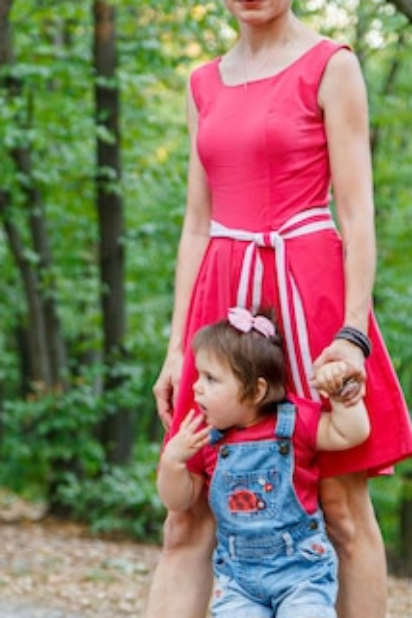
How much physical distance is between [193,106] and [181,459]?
3.33 feet

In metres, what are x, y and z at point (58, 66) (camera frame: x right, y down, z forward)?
(-1.28, -2.10, 14.38)

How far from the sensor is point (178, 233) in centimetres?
1610

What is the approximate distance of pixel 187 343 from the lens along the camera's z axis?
448 cm

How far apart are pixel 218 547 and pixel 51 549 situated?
7.79m

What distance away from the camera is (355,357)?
13.5ft

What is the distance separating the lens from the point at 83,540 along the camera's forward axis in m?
13.1

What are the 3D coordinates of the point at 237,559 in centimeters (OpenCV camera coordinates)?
(8, 65, 424)

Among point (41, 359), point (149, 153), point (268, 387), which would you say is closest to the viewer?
point (268, 387)

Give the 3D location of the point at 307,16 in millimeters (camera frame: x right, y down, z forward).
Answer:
(968, -2801, 15902)

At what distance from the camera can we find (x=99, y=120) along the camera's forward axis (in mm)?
14174

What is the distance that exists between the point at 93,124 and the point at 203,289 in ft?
32.9

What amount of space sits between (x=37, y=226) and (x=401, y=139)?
8.08 meters

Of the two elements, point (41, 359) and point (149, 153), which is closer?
point (41, 359)

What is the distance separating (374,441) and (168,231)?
1200 centimetres

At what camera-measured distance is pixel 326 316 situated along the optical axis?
429cm

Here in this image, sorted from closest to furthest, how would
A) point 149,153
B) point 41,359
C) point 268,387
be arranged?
point 268,387, point 41,359, point 149,153

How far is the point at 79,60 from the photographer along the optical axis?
14679 mm

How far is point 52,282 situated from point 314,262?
11430 millimetres

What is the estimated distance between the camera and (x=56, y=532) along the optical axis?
13.4 meters

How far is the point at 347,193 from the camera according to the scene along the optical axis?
4298 millimetres

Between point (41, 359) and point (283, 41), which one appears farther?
point (41, 359)
